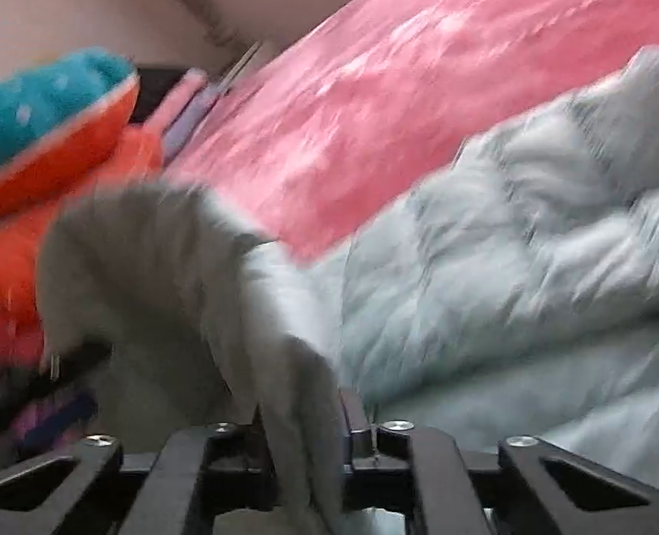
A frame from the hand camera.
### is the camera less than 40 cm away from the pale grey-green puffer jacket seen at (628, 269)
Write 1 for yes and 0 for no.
1

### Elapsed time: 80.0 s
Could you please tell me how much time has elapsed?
80.0 s

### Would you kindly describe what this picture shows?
A black gripper holds part of a pale grey-green quilted item over a pink surface, with orange and teal fabric items off to the left.

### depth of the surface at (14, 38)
160.8 cm or so.

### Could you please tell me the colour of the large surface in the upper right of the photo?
Pink

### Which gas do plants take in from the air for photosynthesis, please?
Carbon dioxide

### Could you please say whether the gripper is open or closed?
The gripper is closed on a fold of fabric.

